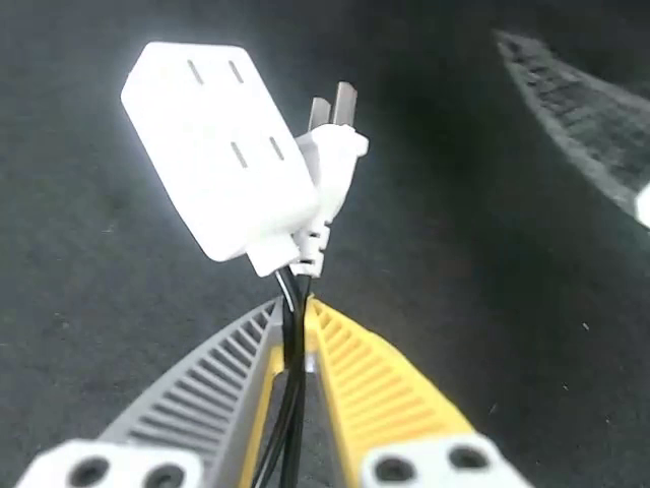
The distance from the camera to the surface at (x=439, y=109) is 19.0 centimeters.
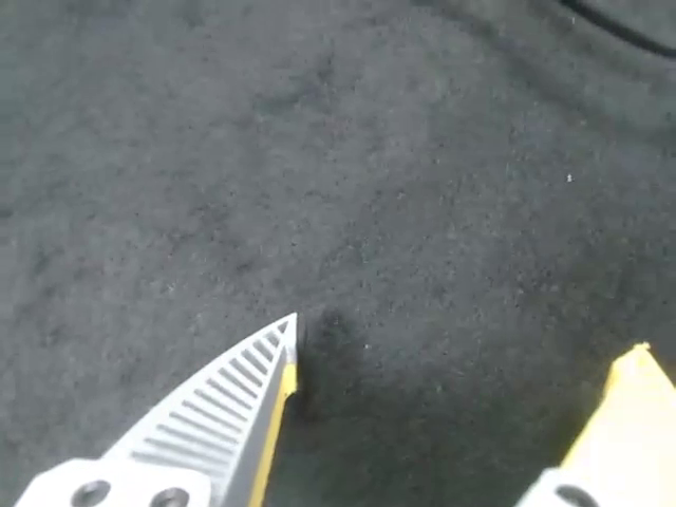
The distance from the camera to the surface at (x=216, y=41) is 14.2 centimeters.
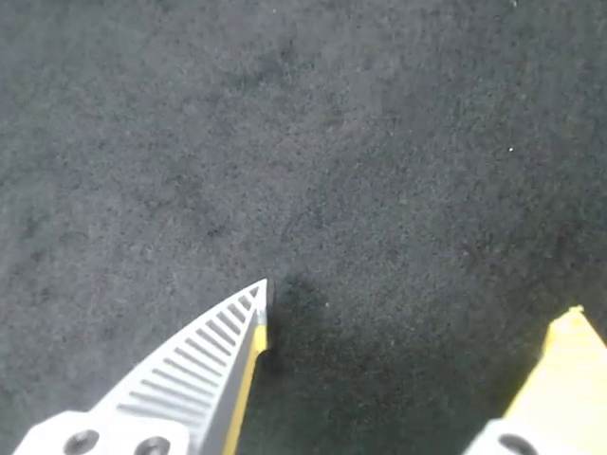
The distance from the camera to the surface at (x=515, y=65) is 13.8 centimeters.
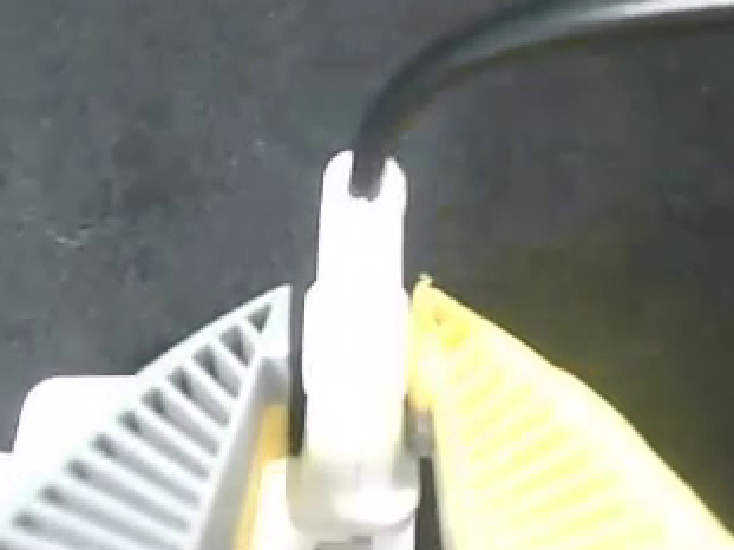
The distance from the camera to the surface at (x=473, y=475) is 10.0 centimeters.
